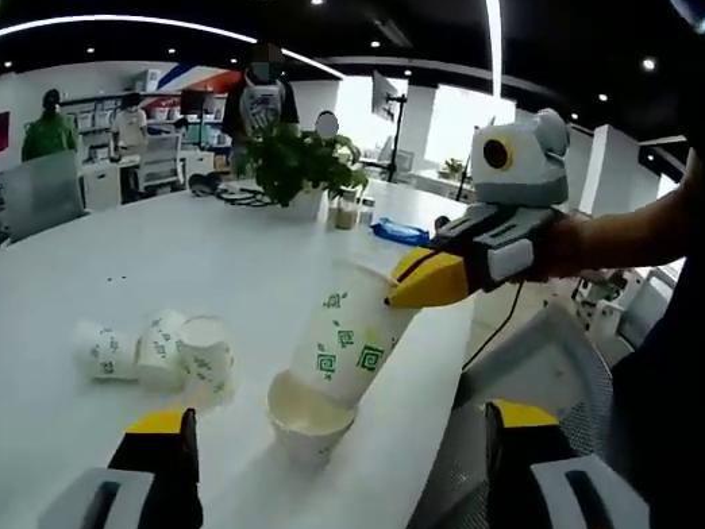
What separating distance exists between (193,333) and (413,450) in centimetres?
26.4

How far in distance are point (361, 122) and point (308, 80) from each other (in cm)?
187.4

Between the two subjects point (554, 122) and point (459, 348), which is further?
point (459, 348)

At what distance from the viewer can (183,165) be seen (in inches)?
101.75

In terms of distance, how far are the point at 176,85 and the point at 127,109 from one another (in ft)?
7.018

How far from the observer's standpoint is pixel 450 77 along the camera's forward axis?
4615 millimetres

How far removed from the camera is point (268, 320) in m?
0.422

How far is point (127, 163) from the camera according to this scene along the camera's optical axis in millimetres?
2023

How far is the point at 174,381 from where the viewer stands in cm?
25.0

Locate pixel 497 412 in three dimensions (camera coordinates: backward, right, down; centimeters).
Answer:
(-9.4, 6.0, 5.9)

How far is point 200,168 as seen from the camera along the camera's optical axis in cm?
275.7

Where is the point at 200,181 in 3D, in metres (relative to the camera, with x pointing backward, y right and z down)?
(-0.989, -0.601, -0.338)

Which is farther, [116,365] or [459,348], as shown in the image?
[459,348]

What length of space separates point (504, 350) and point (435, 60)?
211.83 inches

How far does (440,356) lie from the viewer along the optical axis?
1.335ft

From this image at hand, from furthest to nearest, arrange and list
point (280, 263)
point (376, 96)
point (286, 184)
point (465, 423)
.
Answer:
point (376, 96)
point (286, 184)
point (280, 263)
point (465, 423)

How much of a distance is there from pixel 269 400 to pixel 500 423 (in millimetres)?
171

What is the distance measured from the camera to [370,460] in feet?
0.792

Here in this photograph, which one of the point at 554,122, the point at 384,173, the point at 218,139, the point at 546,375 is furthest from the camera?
the point at 218,139

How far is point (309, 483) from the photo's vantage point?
0.682ft

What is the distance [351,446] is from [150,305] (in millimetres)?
380

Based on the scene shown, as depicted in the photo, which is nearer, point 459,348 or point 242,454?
point 242,454

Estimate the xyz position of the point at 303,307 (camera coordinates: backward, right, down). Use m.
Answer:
(-0.472, -0.083, 0.071)
